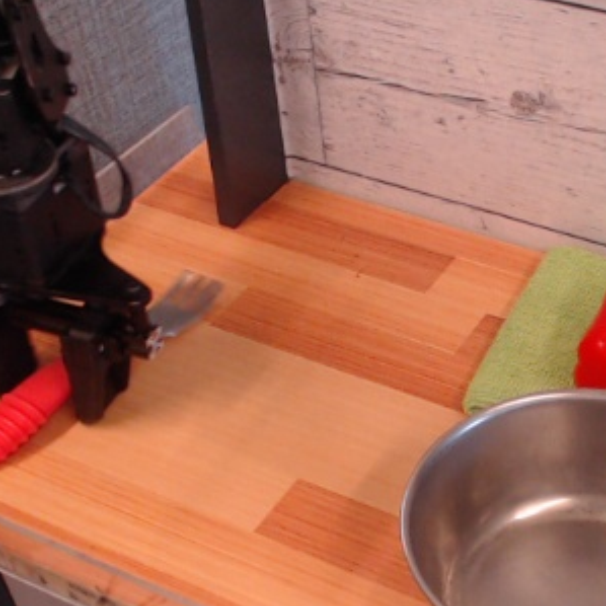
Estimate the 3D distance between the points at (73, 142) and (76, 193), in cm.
2.0
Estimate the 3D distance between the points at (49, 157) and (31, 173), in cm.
1.6
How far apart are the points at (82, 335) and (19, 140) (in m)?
0.079
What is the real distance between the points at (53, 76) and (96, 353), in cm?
10.4
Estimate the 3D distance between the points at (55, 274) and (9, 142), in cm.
6.1
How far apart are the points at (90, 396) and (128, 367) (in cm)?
2.4
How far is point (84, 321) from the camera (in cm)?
47.3
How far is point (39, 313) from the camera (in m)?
0.481
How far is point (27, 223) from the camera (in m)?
0.442
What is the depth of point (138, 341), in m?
0.473
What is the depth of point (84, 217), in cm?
47.7
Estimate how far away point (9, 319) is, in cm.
49.0
